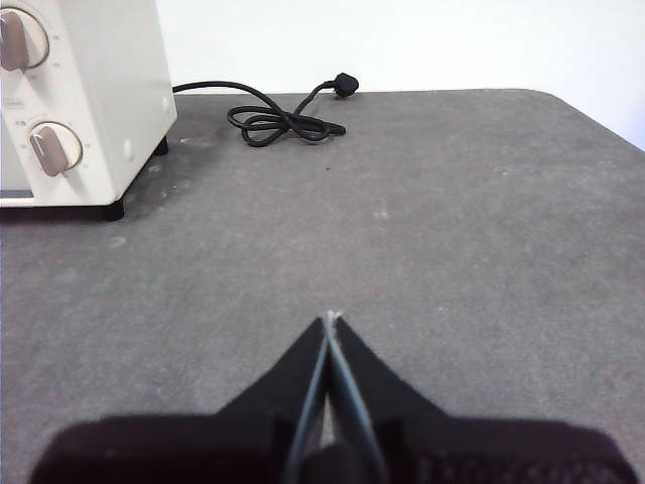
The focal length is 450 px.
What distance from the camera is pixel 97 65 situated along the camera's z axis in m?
0.34

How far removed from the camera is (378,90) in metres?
0.74

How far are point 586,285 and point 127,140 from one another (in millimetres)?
384

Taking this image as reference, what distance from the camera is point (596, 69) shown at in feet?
2.37

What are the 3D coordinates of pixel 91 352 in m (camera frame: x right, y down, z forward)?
(-0.144, 0.068, 0.275)

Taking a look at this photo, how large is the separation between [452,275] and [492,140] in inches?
11.58

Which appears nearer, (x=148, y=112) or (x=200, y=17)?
(x=148, y=112)

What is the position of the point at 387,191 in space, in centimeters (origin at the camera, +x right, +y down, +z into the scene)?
(5.7, -5.0, 45.6)

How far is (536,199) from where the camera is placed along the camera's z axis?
444 mm

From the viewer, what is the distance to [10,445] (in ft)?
0.73

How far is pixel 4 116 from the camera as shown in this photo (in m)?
0.32

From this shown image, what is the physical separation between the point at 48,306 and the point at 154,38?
29.2cm

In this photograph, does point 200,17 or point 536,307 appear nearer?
point 536,307

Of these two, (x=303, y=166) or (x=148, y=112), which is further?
(x=303, y=166)

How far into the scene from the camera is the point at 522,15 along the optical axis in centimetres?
67.7

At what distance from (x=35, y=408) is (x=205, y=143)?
1.229ft

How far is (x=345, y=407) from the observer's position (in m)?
0.10
